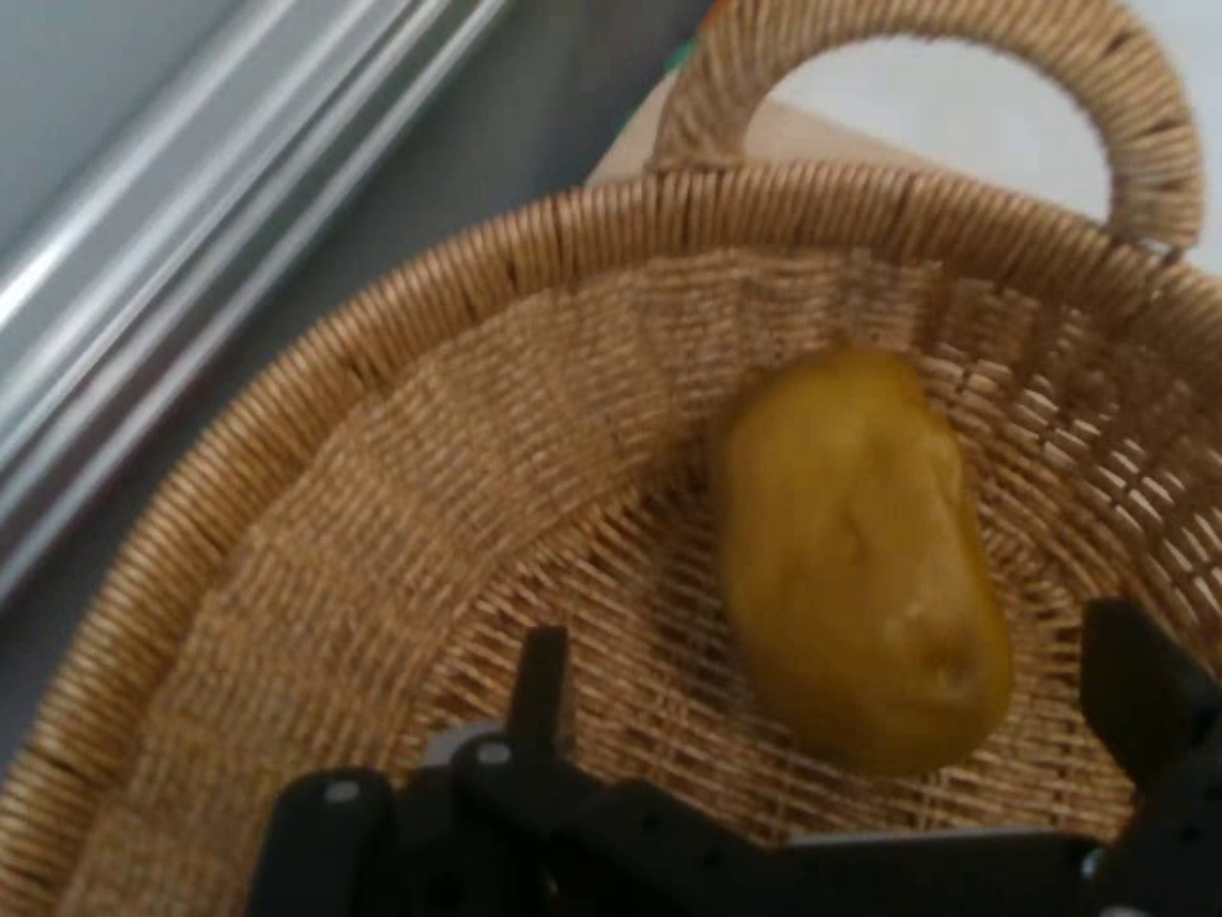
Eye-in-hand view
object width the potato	2.1 inches.
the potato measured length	3.6 inches.
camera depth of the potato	9.3 inches.
